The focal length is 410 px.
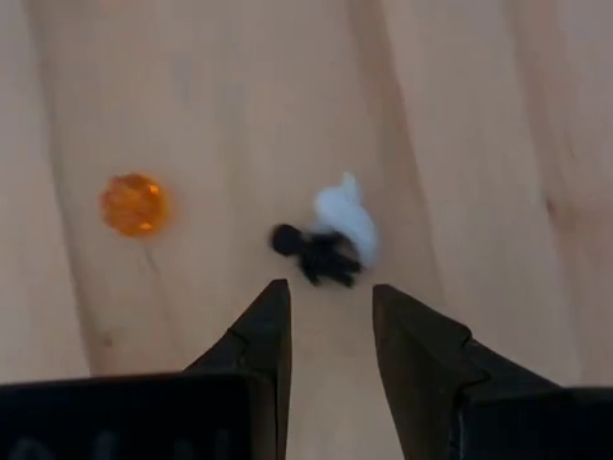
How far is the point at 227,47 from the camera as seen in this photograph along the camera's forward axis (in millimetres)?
162

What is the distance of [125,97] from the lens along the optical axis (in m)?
0.163

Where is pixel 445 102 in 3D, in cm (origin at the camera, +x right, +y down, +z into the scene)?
(5.3, -4.9, 15.8)

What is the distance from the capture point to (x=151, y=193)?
156 mm

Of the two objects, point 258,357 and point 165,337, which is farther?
point 165,337

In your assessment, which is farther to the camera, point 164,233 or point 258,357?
point 164,233

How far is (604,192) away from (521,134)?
3.9 cm

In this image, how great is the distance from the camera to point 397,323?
0.086 meters

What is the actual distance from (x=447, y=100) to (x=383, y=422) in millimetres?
125

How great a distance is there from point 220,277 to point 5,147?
0.326 feet

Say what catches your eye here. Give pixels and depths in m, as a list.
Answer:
- orange trinket (134, 203): 0.155 m
- white trinket (348, 220): 0.156 m
- black trinket (314, 251): 0.151 m

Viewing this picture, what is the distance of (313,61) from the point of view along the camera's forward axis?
0.527 feet

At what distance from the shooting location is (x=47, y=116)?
164mm

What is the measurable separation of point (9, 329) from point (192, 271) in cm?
7.5

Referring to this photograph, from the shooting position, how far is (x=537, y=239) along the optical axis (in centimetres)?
15.4

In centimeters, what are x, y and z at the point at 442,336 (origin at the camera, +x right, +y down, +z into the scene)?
(2.5, 2.0, 7.6)

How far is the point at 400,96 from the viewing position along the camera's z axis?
6.26 inches
